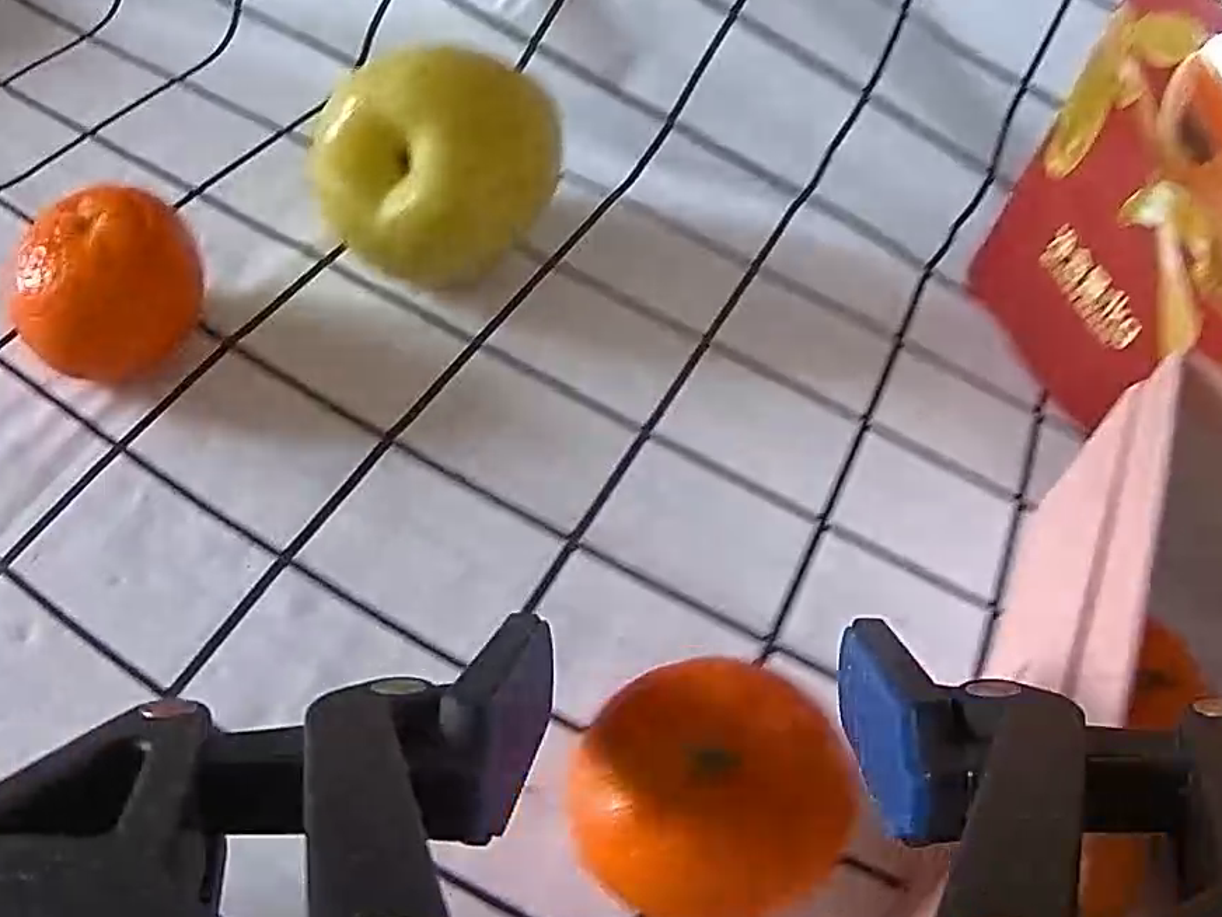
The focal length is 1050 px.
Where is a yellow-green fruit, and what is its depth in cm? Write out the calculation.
Position in the image: (435, 146)
Opposite edges: (380, 268), (486, 55)
Size in pixels = sqrt((486 - 380)^2 + (268 - 55)^2) = 238 px
Actual size: about 5.6 cm
Depth = focal length * actual size / size in pixels = 1050 * 5.6 / 238 = 24.7 cm
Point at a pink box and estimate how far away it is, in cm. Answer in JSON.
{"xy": [1212, 513], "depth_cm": 23.1}
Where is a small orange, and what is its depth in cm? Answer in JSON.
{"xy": [107, 279], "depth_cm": 19.4}
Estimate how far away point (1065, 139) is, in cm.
28.1
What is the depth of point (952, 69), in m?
0.318
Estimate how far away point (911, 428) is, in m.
0.276
